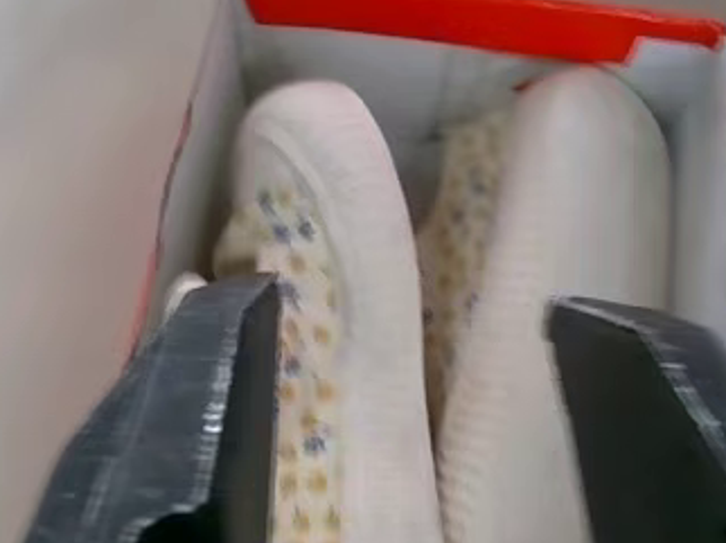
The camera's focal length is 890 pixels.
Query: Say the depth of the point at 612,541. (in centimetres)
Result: 8.4 cm
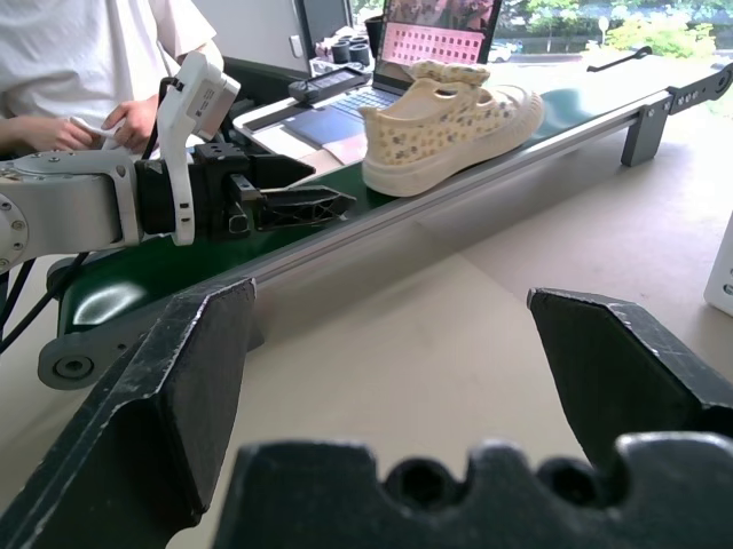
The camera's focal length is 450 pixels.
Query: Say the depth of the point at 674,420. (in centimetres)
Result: 6.1 cm
